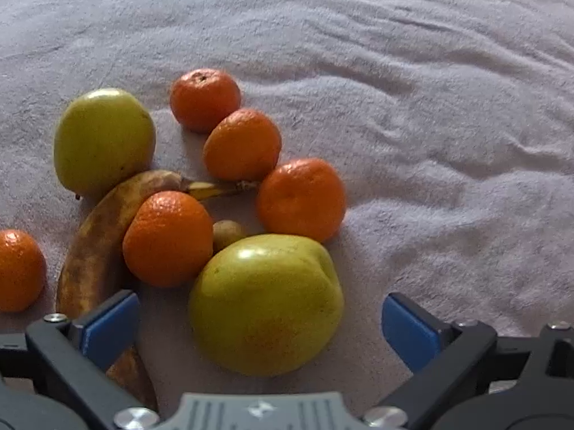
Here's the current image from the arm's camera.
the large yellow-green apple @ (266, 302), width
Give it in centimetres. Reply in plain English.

Looks like 6.6 cm.

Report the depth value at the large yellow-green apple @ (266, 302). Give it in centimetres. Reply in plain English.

The camera is 16.2 cm from the large yellow-green apple @ (266, 302).

